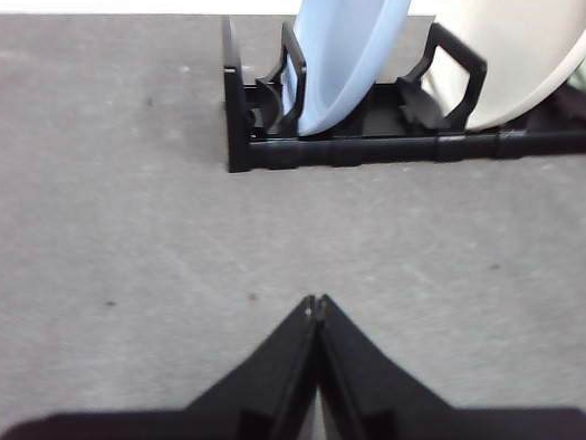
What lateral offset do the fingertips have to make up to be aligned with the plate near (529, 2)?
Right 17.5 centimeters
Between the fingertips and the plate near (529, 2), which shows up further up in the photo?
The plate near (529, 2)
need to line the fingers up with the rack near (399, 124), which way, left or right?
Right
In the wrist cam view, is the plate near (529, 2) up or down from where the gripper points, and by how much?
Up 8.4 centimeters
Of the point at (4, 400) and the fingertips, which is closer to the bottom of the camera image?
The point at (4, 400)
